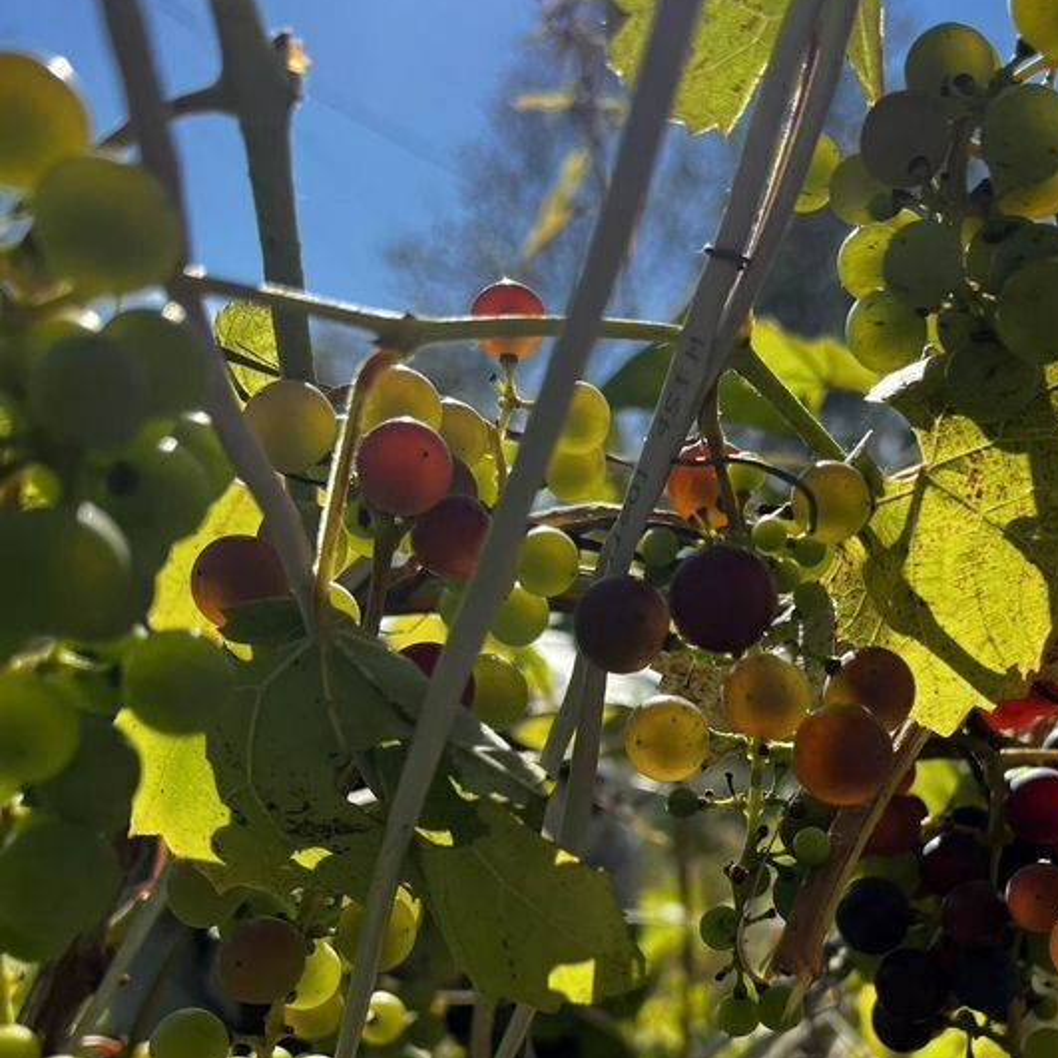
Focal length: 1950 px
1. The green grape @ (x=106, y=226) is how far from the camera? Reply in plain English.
The depth is 0.202 meters.
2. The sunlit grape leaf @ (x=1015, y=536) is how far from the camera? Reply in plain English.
The depth is 0.315 meters.
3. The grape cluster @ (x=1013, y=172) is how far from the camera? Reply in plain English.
The depth is 0.282 meters.
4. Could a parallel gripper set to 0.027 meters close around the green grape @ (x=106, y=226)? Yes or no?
Yes.
